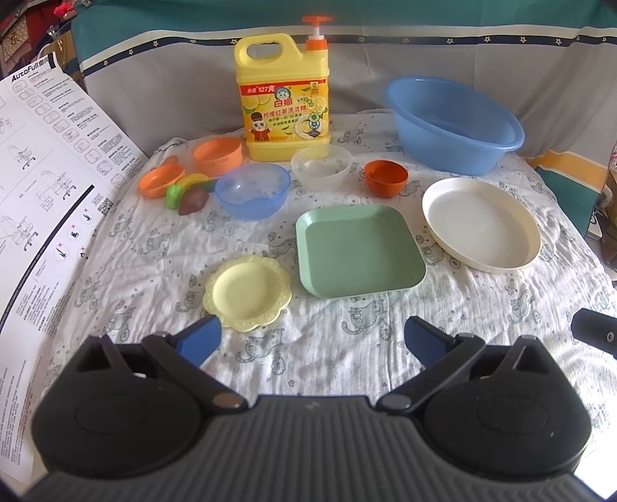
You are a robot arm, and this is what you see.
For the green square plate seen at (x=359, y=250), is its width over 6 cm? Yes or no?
yes
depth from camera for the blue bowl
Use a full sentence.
The camera is separated from the blue bowl by 41.5 cm.
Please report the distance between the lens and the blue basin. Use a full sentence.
Along the camera's viewing axis, the blue basin is 53.7 cm out.
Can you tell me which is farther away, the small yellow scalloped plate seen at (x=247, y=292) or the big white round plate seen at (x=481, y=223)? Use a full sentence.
When the small yellow scalloped plate seen at (x=247, y=292) and the big white round plate seen at (x=481, y=223) are compared by camera distance, the farther is the big white round plate.
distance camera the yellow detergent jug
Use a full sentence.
From the viewpoint of this photo, the yellow detergent jug is 41.7 cm away.
